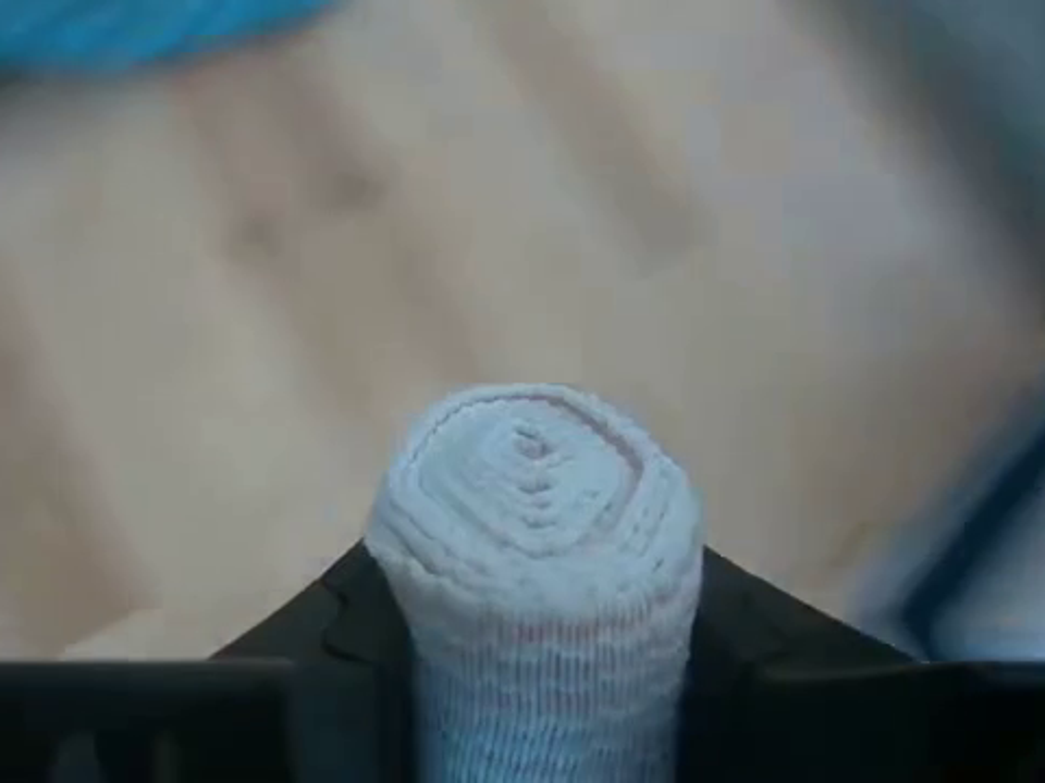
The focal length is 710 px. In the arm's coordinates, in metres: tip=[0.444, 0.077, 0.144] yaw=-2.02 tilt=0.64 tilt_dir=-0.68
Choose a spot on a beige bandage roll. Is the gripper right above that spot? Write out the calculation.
Beige bandage roll: at (534, 490)
Spot straight below the gripper: (512, 516)
Error right in the image ~ -0.004 m
Error up in the image ~ 0.001 m
Image right, in the arm's axes = (cos(yaw), sin(yaw)) = (cos(-2.02), sin(-2.02)) = (-0.434, -0.901)
Image up, in the arm's axes = (-sin(yaw), cos(yaw)) = (0.901, -0.434)
Move = error right * image right + error up * image up = -0.004 * (-0.434, -0.901) + 0.001 * (0.901, -0.434) = (0.003, 0.003) m
Goal = tip + move = (0.444, 0.077) + (0.003, 0.003) = (0.447, 0.080) m
Distance to move = sqrt(0.003**2 + 0.003**2) = 0.004 m
Lined up (within 0.02 m)? 0.004 < 0.02, so yes
